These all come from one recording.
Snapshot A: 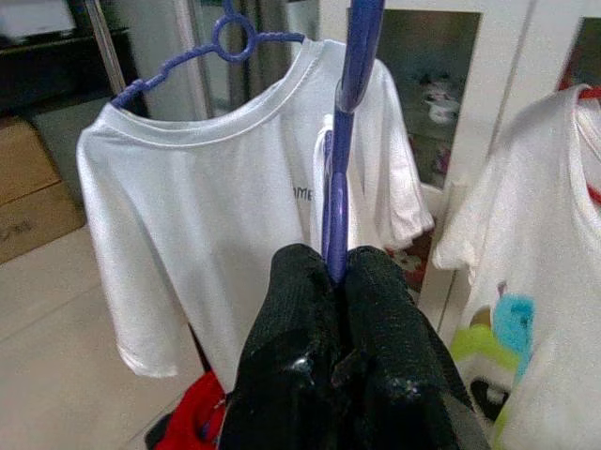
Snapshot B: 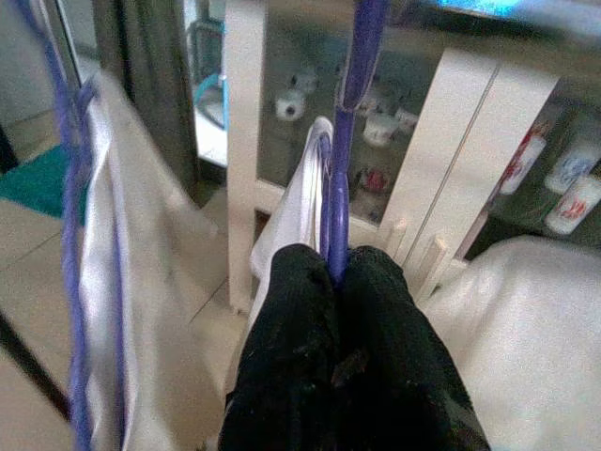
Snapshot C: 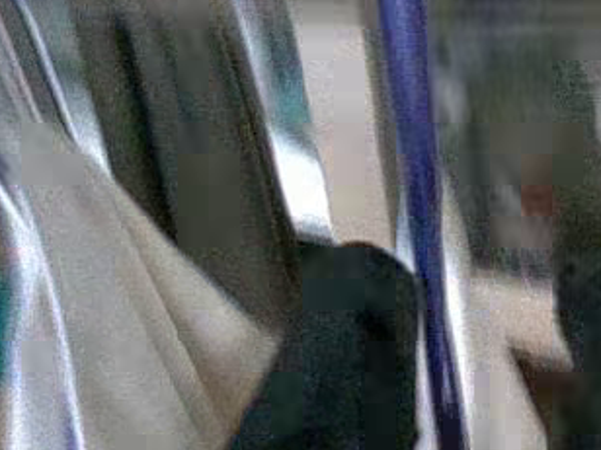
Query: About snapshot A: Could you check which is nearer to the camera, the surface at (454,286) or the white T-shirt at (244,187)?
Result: The white T-shirt at (244,187)
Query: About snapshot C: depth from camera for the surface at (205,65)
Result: 107.4 centimetres
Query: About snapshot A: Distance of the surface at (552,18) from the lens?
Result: 52.1 centimetres
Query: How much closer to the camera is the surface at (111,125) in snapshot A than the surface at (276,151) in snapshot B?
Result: 37.0 centimetres
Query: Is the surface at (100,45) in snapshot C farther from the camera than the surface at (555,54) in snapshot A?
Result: Yes
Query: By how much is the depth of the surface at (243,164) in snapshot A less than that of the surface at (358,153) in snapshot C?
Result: 28.5 centimetres
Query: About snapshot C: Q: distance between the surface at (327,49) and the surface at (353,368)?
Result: 58.7 centimetres
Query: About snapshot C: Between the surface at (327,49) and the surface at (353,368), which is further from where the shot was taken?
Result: The surface at (327,49)
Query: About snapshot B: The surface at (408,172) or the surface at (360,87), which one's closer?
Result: The surface at (360,87)
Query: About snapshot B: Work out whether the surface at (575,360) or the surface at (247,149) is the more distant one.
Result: The surface at (247,149)
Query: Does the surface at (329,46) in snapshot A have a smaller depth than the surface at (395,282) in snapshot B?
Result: No
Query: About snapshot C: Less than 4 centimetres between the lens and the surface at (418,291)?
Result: No
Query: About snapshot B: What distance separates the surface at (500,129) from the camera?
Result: 48.1 centimetres
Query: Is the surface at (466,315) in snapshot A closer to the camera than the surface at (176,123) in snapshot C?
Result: Yes
